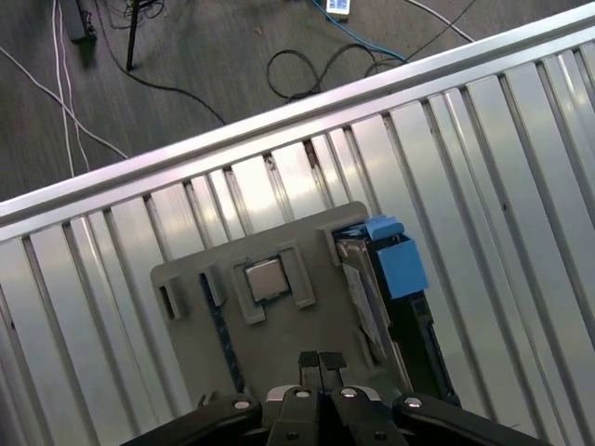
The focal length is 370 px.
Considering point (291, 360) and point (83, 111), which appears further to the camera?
point (83, 111)

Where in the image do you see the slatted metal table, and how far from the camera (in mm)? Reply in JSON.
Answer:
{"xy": [483, 185], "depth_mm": 353}

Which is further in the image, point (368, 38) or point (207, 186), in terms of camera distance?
point (368, 38)

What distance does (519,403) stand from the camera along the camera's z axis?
1.135 feet

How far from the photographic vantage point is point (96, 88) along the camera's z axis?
1.20 meters

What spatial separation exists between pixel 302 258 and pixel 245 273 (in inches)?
2.07

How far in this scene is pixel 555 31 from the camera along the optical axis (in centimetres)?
35.5

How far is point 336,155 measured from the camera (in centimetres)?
35.2

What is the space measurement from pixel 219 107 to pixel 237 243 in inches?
38.43

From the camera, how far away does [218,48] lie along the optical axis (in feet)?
3.95

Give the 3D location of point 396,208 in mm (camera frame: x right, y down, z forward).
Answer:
(96, -18, 351)

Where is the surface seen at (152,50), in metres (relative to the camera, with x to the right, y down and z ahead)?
(-0.469, -0.579, 1.199)

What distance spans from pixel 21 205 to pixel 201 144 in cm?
17.8

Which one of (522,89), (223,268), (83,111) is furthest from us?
(83,111)

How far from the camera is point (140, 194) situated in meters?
0.35

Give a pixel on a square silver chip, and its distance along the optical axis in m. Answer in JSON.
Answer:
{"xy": [267, 279], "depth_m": 0.328}

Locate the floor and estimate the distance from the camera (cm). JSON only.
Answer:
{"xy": [187, 56], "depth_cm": 120.1}

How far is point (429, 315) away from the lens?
192 millimetres

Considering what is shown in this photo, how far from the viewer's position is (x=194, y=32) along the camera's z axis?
1.20 meters

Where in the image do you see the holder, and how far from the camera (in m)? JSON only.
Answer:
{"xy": [307, 241], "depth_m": 0.337}

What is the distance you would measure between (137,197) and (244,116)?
92.1cm
